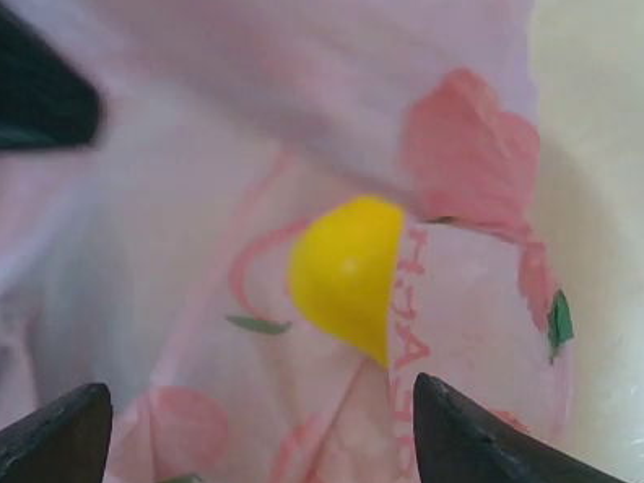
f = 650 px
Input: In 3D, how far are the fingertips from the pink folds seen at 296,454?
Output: Distance is 13.2 centimeters.
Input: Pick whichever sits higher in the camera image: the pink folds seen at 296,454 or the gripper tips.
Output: In the camera image, the gripper tips appear higher than the pink folds seen at 296,454.
